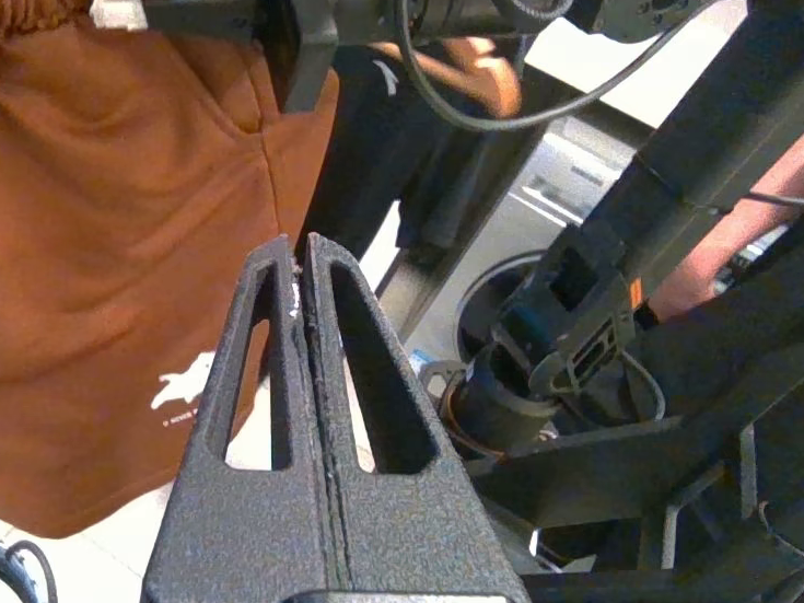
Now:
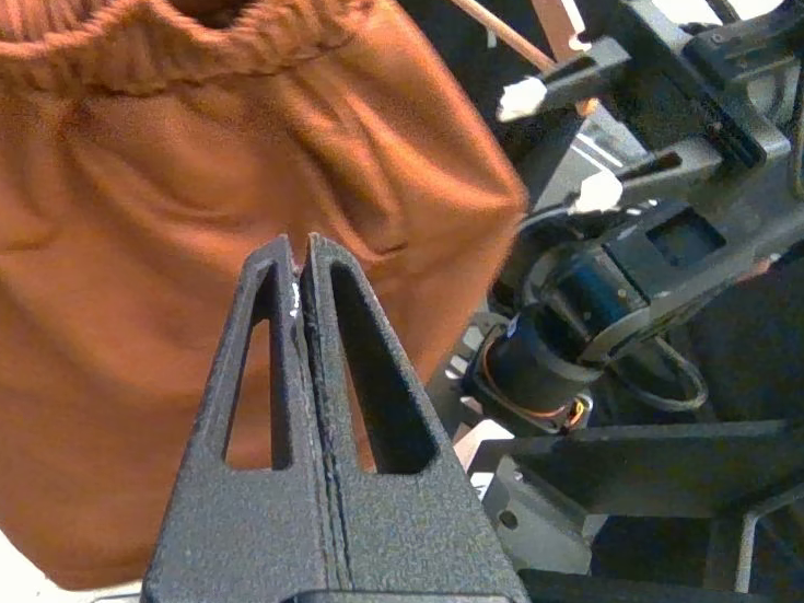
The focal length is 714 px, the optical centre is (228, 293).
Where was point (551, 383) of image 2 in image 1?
[510, 420]
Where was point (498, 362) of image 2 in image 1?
[461, 405]
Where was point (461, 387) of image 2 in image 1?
hidden
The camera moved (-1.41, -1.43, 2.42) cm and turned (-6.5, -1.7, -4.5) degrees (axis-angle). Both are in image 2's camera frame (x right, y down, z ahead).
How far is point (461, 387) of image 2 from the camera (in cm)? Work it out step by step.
In image 1: hidden, so can't triangulate
Depth by eye: about 66.5 cm
